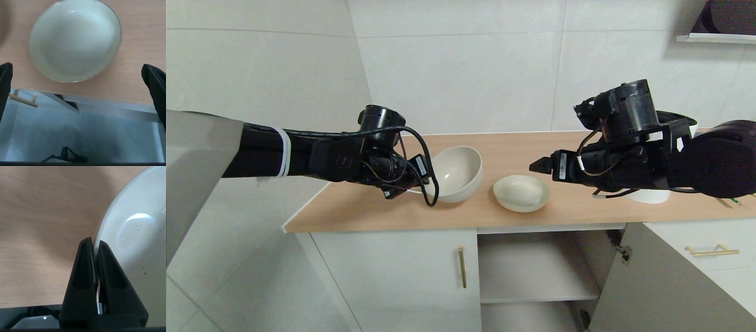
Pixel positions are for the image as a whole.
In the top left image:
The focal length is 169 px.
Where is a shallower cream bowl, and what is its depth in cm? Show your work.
Pixel: (75, 39)
Opposite edges: (44, 74), (105, 5)
Apparent span = √((105 - 44)² + (74 - 5)²) = 92 px
True span ≈ 15.4 cm
Distance = focal length × true span / apparent span = 169 × 15.4 / 92 = 28.3 cm
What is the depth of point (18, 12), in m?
0.345
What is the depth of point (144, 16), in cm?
27.0
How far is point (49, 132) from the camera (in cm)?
99.8
